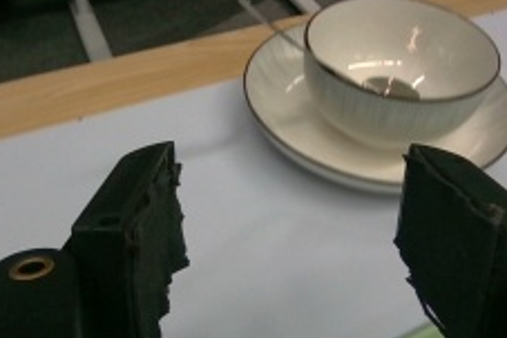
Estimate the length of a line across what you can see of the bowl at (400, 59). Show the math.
Physical span ≈ 11.0 cm
Edges: (304, 72), (499, 72)
Span in the image = 499 - 304 = 195 px
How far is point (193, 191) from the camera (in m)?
0.30
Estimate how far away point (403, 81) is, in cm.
33.7
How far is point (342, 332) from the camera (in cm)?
23.9
